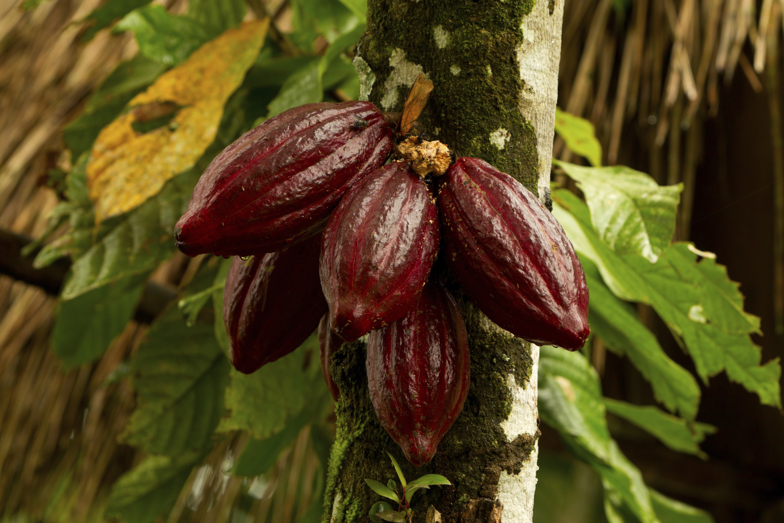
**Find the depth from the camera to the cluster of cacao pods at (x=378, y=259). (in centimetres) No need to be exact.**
about 59 cm

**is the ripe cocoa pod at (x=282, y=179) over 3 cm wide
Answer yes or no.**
yes

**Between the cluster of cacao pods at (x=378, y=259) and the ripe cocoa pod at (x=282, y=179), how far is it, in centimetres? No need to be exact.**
about 9 cm

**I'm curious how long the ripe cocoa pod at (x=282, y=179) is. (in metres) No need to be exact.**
about 0.16 m

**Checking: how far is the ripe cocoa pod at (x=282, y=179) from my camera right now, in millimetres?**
about 615 mm

